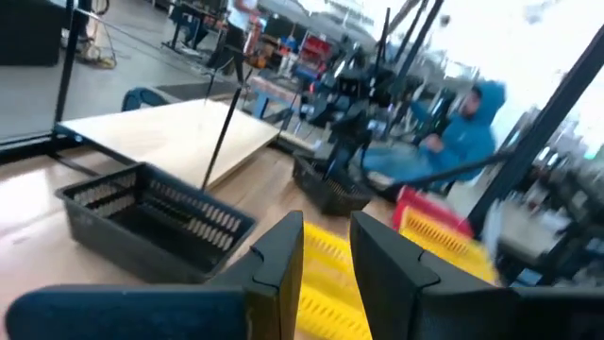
Which of the surface at column 35, row 88 and the surface at column 152, row 301 is at the greater distance from the camera?
a) the surface at column 35, row 88 b) the surface at column 152, row 301
=> a) the surface at column 35, row 88
Please estimate how far the surface at column 566, row 234 lies from the surface at column 35, row 88.
a) 6.33 metres b) 3.01 metres
=> b) 3.01 metres
Distance from the surface at column 573, row 37 to the surface at column 546, row 242?
a) 2.81 metres b) 5.65 metres
=> a) 2.81 metres
How far away does the surface at column 573, row 37 sit from the point where this was shot?
a) 1.22 metres b) 2.61 metres c) 1.78 metres
=> b) 2.61 metres
Tell me if the surface at column 546, row 242 is beyond 0.4 metres from the camera.
a) Yes b) No
=> a) Yes
How far away does the surface at column 537, row 261 sit from the point where this was shot?
a) 0.74 metres b) 0.25 metres c) 0.43 metres d) 1.27 metres
=> a) 0.74 metres
